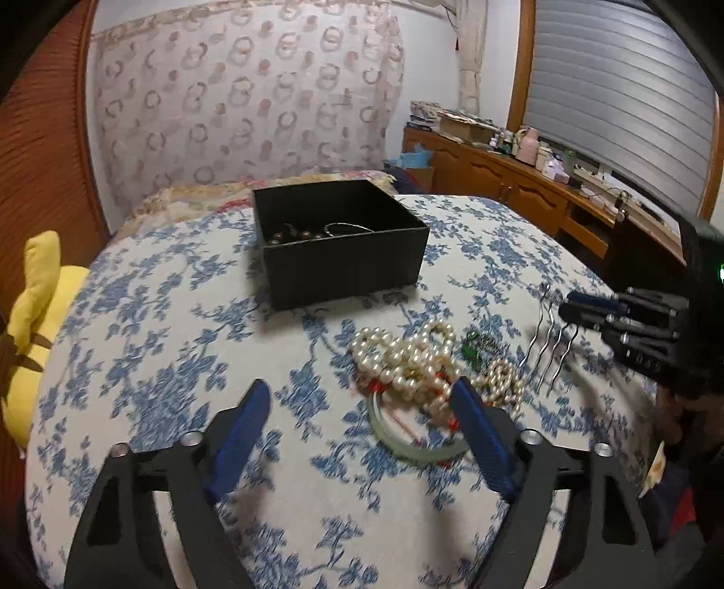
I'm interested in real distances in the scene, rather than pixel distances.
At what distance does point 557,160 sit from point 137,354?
72.31 inches

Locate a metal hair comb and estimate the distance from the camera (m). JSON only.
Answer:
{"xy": [550, 349], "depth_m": 0.200}

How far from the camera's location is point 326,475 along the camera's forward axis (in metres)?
0.124

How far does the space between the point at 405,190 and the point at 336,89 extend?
1.139 m

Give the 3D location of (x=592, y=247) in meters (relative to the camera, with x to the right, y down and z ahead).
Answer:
(1.047, -0.278, 0.918)

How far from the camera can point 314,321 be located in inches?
7.99

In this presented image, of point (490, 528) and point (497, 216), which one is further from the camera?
point (497, 216)

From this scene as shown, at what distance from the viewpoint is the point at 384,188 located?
1.238 metres

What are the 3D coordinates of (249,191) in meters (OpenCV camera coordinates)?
(-0.520, -0.540, 1.138)

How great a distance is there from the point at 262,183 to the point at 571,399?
1416 millimetres

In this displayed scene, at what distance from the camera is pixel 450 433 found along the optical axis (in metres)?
0.145

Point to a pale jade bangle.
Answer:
[406,448]

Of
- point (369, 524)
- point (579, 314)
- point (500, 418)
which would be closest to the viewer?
point (500, 418)

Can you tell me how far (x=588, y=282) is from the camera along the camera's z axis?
29.7 cm

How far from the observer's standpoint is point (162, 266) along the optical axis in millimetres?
240

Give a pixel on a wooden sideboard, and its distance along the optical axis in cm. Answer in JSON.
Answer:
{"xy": [521, 181], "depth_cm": 120.2}

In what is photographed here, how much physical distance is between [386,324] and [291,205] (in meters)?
0.163

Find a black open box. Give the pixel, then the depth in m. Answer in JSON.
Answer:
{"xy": [340, 240], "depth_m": 0.183}

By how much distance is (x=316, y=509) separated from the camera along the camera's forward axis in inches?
4.30

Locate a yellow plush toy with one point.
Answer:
(41, 326)

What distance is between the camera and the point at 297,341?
188mm

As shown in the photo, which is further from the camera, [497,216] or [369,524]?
[497,216]
